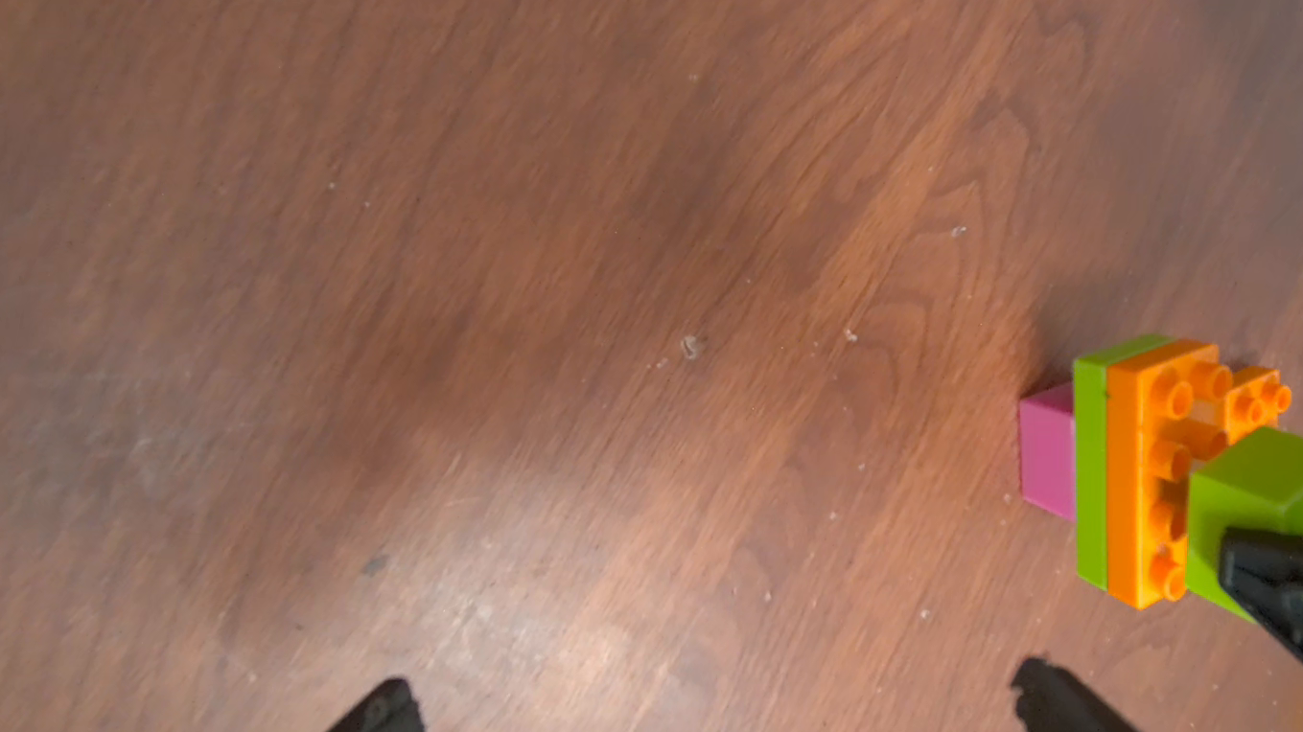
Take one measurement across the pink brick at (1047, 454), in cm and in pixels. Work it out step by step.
Physical span ≈ 3.5 cm
Opposite edges: (1046, 390), (1048, 511)
Apparent span = sqrt((1048 - 1046)^2 + (511 - 390)^2) = 121 px
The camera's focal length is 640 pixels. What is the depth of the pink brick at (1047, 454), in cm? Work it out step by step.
Distance from the camera = focal length * physical span / apparent span = 640 * 3.5 / 121 = 18.5 cm
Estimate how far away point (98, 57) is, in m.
0.104
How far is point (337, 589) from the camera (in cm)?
12.9
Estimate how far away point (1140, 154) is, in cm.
20.8
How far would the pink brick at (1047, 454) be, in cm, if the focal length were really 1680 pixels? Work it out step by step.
Distance from the camera = focal length * physical span / apparent span = 1680 * 3.5 / 121 = 48.6 cm
